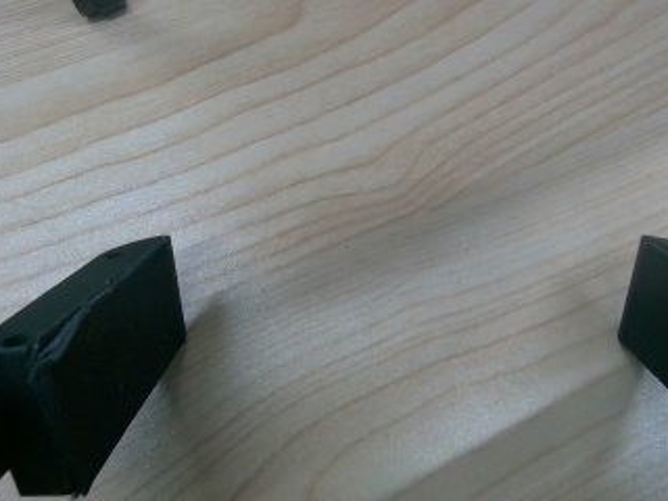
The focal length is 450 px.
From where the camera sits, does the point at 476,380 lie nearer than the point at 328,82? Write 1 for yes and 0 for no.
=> 1
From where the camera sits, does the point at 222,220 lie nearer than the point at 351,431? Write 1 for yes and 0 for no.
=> 0
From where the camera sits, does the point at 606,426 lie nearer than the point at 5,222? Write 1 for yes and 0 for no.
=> 1
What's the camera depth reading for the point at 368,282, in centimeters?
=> 11.6 cm
